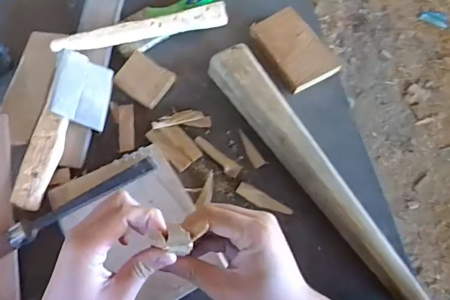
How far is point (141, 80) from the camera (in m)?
0.562
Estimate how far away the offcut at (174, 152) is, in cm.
52.9
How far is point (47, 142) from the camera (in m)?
0.517
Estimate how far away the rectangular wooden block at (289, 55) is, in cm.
57.1
